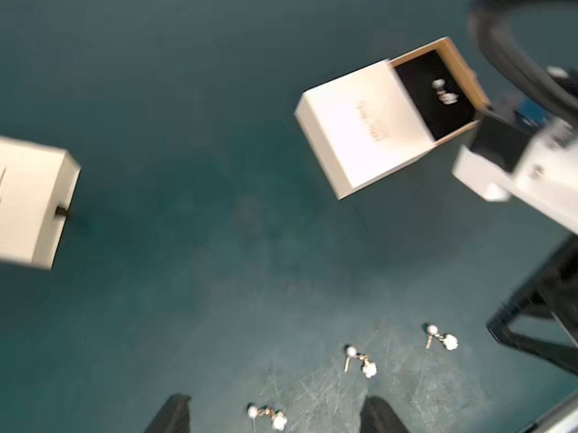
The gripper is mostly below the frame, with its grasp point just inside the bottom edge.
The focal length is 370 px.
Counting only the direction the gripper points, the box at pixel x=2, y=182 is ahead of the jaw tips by 18.6cm.
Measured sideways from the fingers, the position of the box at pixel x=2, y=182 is 19.7cm to the left.
